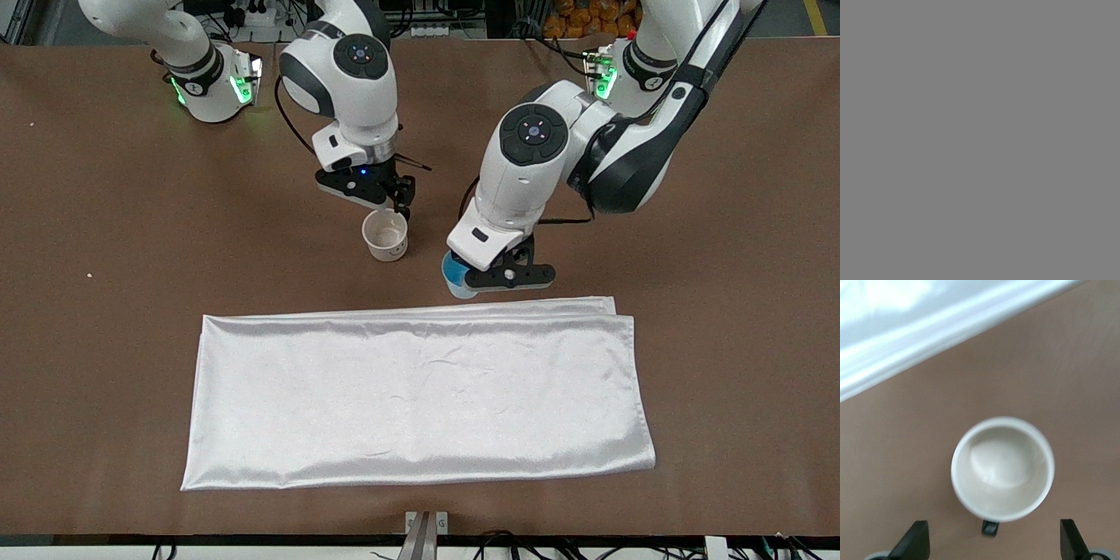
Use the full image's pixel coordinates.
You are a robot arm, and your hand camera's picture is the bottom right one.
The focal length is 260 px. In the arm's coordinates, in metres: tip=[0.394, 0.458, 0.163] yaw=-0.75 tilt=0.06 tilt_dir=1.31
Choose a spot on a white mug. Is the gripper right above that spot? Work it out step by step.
White mug: pixel (1003, 469)
Where the gripper would land: (1005, 473)
Gap right in the picture ≈ -0.003 m
Gap up in the picture ≈ 0.004 m
Picture right, in the arm's axes = (cos(yaw), sin(yaw)) = (cos(-0.75), sin(-0.75)) = (0.732, -0.682)
Picture up, in the arm's axes = (-sin(yaw), cos(yaw)) = (0.682, 0.732)
Move = gap right × picture right + gap up × picture up = -0.003 × (0.732, -0.682) + 0.004 × (0.682, 0.732) = (0.001, 0.005) m
Goal = tip + move = (0.394, 0.458) + (0.001, 0.005) = (0.395, 0.463) m
Distance to move = √(0.001² + 0.005²) = 0.005 m
Lined up (within 0.02 m)? 0.005 < 0.02, so yes
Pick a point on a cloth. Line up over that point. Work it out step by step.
Cloth: pixel (894, 320)
Where the gripper would land: (1005, 473)
Gap right in the picture ≈ -0.128 m
Gap up in the picture ≈ 0.181 m
Picture right, in the arm's axes = (cos(yaw), sin(yaw)) = (cos(-0.75), sin(-0.75)) = (0.732, -0.682)
Picture up, in the arm's axes = (-sin(yaw), cos(yaw)) = (0.682, 0.732)
Move = gap right × picture right + gap up × picture up = -0.128 × (0.732, -0.682) + 0.181 × (0.682, 0.732) = (0.030, 0.220) m
Goal = tip + move = (0.394, 0.458) + (0.030, 0.220) = (0.424, 0.678) m
Distance to move = √(0.030² + 0.220²) = 0.222 m
Lined up already (within 0.02 m)? 0.222 ≥ 0.02, so no
